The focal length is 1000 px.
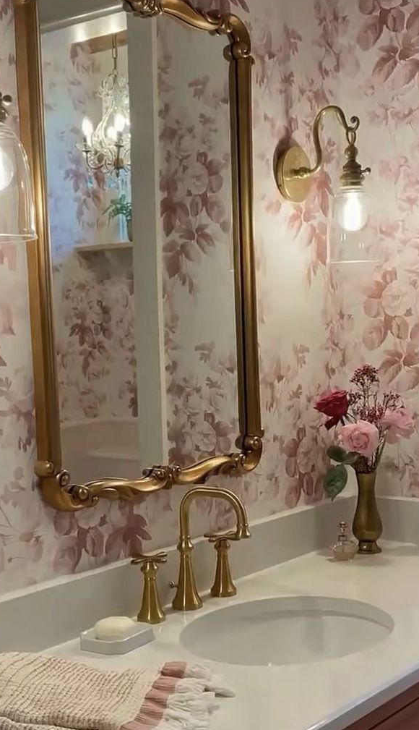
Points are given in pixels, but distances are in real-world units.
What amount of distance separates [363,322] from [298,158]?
43 centimetres

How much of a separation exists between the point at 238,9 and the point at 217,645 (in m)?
1.29

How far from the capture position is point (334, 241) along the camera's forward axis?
2.27m

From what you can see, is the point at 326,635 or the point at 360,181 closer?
the point at 326,635

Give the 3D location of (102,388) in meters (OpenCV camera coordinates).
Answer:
(-0.19, 0.04, 1.75)

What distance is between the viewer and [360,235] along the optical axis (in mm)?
2266

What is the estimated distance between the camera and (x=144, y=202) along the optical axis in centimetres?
185

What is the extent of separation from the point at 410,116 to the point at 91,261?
38.5 inches

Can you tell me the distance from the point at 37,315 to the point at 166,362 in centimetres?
36

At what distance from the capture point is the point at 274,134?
7.28 feet

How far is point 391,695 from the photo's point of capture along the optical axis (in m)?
1.44

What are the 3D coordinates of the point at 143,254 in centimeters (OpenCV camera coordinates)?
(-12, -20, 186)

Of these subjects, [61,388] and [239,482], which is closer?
[61,388]

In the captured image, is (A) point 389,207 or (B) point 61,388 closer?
(B) point 61,388

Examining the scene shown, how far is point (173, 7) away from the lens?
190 cm

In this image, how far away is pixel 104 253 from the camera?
5.78 ft

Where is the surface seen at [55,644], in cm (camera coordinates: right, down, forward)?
(-25, 46, 163)

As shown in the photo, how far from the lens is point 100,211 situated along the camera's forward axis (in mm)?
1751

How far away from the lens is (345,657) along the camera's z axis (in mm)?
1526

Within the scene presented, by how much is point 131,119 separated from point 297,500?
0.95 m

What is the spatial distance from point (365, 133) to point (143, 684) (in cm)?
151

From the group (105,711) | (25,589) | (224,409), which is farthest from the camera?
(224,409)

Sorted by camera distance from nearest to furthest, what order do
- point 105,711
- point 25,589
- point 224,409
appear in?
1. point 105,711
2. point 25,589
3. point 224,409
